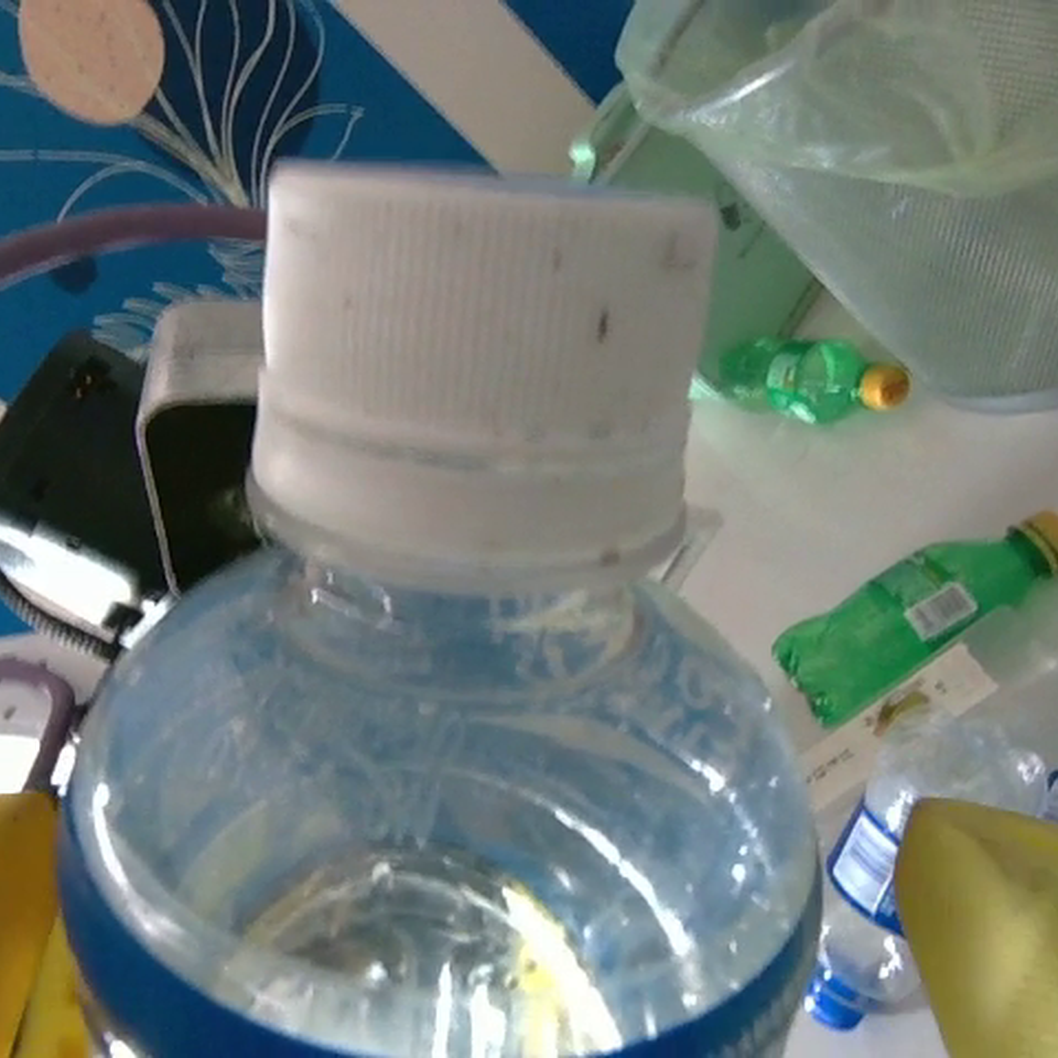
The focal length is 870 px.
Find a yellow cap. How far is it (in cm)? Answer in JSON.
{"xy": [1052, 534], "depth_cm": 44.4}
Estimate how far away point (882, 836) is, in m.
0.356
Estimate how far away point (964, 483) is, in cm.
53.3
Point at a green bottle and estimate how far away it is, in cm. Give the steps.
Location: (847, 655)
Endpoints: (797, 687), (1056, 515)
Apparent span = √((1056 - 797)² + (687 - 515)²) = 311 px
Actual span ≈ 16.0 cm
Depth = focal length · actual span / apparent span = 870 · 16.0 / 311 = 44.8 cm
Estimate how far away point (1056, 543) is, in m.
0.443
